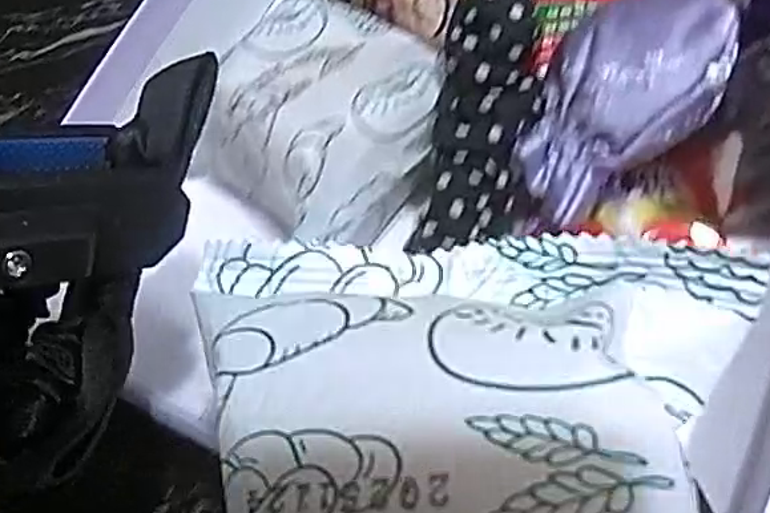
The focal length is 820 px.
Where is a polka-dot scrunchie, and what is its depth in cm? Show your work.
Position in the image: (486, 105)
Edge pixels: (438, 107), (527, 121)
Apparent size = √((527 - 438)² + (121 - 107)²) = 90 px
Real size ≈ 2.6 cm
Depth = focal length × real size / apparent size = 820 × 2.6 / 90 = 23.7 cm
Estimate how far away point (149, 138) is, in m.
0.157
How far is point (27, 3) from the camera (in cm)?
33.5
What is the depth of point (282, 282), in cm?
11.7
